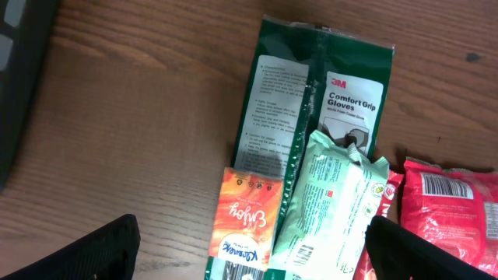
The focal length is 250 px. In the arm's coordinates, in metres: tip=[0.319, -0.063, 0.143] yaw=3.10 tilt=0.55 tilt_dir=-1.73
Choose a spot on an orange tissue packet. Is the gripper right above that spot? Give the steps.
Orange tissue packet: at (247, 209)
Spot straight below the gripper: (239, 194)
Offset right in the picture ~ 0.006 m
Offset up in the picture ~ -0.012 m
Picture right, in the arm's axes = (cos(yaw), sin(yaw)) = (cos(3.10), sin(3.10)) = (-0.999, 0.042)
Picture up, in the arm's axes = (-sin(yaw), cos(yaw)) = (-0.042, -0.999)
Move = offset right * picture right + offset up * picture up = 0.006 * (-0.999, 0.042) + (-0.012) * (-0.042, -0.999) = (-0.005, 0.012) m
New position = tip + move = (0.319, -0.063) + (-0.005, 0.012) = (0.314, -0.051) m
Length of the move = sqrt((-0.005)**2 + 0.012**2) = 0.013 m
Lined up (within 0.02 m)? 0.013 < 0.02, so yes
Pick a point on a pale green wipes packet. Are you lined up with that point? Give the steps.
Pale green wipes packet: at (341, 182)
Spot straight below the gripper: (239, 194)
Offset right in the picture ~ 0.085 m
Offset up in the picture ~ 0.010 m
Picture right, in the arm's axes = (cos(yaw), sin(yaw)) = (cos(3.10), sin(3.10)) = (-0.999, 0.042)
Picture up, in the arm's axes = (-sin(yaw), cos(yaw)) = (-0.042, -0.999)
Move = offset right * picture right + offset up * picture up = 0.085 * (-0.999, 0.042) + 0.010 * (-0.042, -0.999) = (-0.085, -0.006) m
New position = tip + move = (0.319, -0.063) + (-0.085, -0.006) = (0.234, -0.069) m
Length of the move = sqrt((-0.085)**2 + (-0.006)**2) = 0.085 m
Lined up (within 0.02 m)? 0.085 >= 0.02, so no
